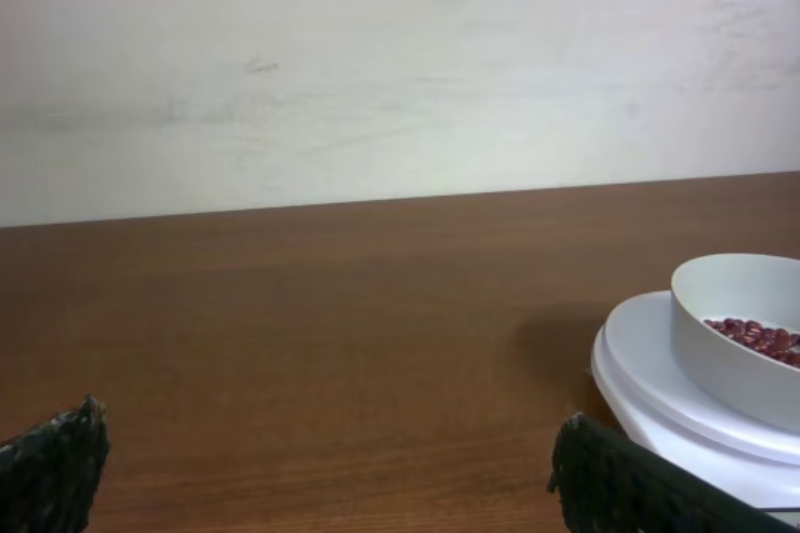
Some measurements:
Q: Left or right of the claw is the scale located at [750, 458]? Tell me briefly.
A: Right, as far as I can tell.
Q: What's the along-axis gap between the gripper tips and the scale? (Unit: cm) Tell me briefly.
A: Estimated 10.7 cm.
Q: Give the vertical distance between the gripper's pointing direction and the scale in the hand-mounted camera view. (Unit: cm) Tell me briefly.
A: About 12.4 cm down.
